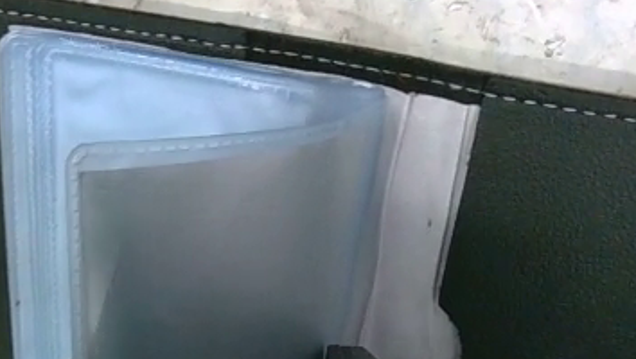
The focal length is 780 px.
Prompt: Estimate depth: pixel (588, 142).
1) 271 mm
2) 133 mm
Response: 2) 133 mm

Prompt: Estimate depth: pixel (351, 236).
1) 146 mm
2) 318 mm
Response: 1) 146 mm

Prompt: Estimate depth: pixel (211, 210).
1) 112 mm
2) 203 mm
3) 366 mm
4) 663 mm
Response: 1) 112 mm

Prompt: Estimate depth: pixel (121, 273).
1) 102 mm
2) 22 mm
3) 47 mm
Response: 1) 102 mm

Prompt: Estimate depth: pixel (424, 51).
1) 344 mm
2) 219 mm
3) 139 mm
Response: 3) 139 mm

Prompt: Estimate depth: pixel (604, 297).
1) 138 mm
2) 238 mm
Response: 1) 138 mm

